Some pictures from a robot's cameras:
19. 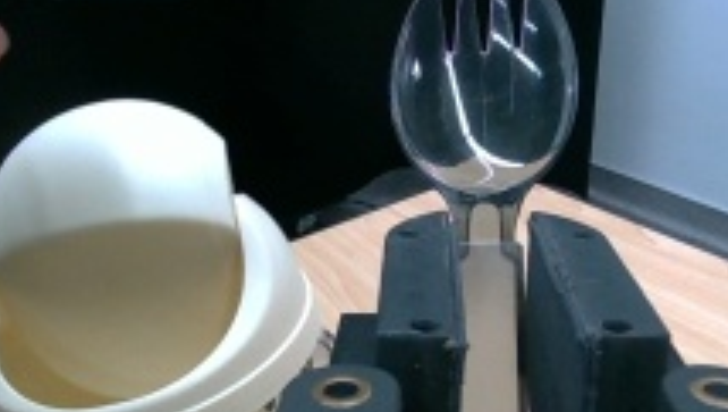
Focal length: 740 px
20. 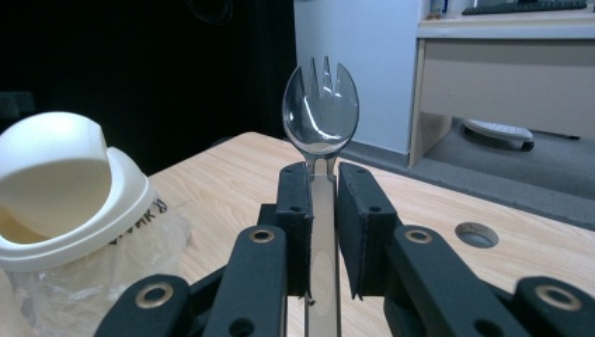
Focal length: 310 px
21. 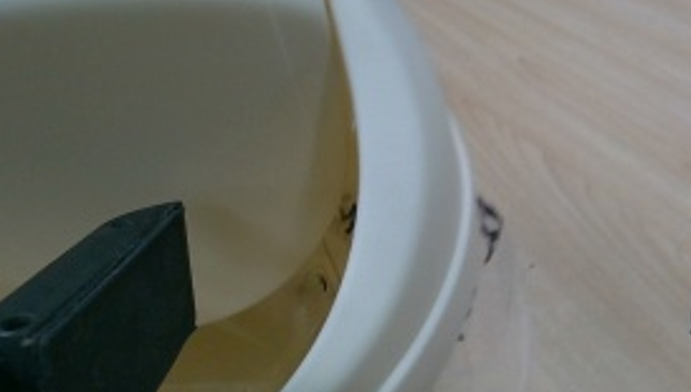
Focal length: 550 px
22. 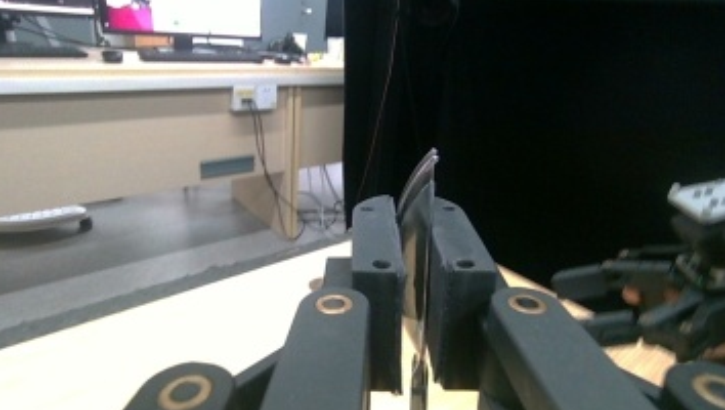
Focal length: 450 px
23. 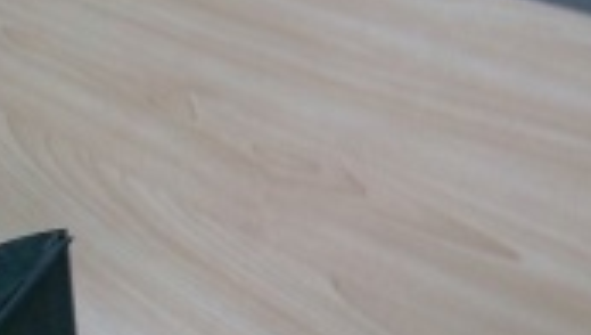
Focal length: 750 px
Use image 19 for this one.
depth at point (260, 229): 29.2cm
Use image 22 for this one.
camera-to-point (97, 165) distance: 136.7cm
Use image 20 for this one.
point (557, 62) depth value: 109.2cm
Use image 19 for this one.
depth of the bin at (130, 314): 27.4cm
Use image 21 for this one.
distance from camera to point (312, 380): 7.8cm
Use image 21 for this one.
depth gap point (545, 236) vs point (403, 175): 17.4cm
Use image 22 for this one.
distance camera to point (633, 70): 110.3cm
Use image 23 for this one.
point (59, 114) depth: 38.4cm
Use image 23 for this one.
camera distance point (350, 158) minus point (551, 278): 5.7cm
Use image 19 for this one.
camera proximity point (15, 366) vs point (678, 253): point (15, 366)
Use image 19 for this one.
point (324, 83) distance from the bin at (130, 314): 135.8cm
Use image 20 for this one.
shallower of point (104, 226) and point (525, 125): point (104, 226)
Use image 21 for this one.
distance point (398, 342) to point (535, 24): 34.7cm
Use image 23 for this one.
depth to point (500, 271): 29.3cm
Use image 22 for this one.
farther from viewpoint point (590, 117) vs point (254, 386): point (590, 117)
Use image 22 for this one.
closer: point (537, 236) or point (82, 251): point (537, 236)
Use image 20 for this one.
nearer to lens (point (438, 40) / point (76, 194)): point (76, 194)
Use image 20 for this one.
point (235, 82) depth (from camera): 169.8cm
